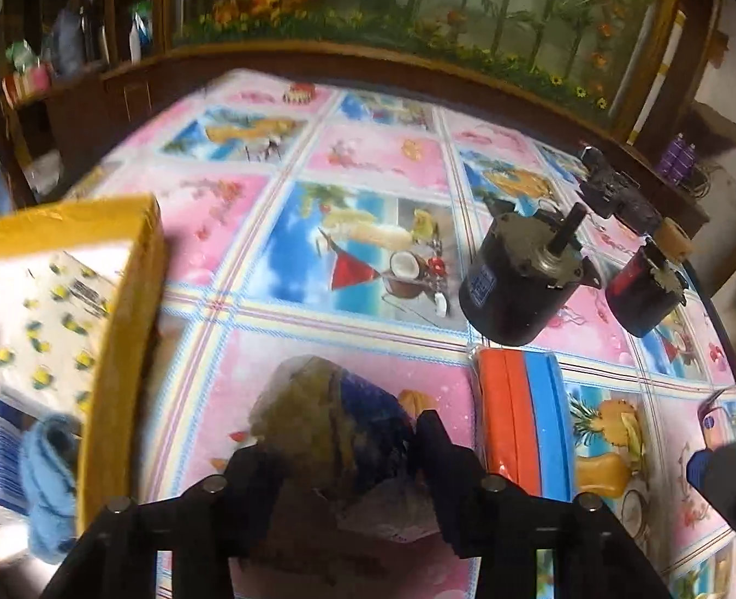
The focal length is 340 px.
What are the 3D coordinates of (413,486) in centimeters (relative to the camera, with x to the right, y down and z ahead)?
(1.6, 6.5, 10.4)

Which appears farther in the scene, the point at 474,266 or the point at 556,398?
the point at 474,266

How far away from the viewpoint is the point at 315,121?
1.163ft

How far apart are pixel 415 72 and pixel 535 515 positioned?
47.99 inches

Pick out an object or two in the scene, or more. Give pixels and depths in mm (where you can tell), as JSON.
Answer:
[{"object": "yellow box", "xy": [123, 312], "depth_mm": 119}, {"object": "light blue cloth", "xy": [46, 487]}, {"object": "lemon-print pack", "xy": [55, 317]}]

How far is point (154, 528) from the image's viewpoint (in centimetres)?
5.5

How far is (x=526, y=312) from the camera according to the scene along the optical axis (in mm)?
164

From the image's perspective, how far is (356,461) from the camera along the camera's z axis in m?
0.097

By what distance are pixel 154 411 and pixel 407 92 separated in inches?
23.01

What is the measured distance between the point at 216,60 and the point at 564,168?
1185mm

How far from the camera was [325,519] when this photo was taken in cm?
11.5

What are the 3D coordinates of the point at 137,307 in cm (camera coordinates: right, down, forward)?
(-11.0, 0.2, 13.3)

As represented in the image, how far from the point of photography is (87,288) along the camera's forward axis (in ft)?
0.379

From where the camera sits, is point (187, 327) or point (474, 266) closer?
point (187, 327)

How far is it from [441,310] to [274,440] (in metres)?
0.128

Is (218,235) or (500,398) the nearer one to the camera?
(500,398)

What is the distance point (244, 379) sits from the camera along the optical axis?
0.149m

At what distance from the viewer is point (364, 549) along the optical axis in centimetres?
10.9
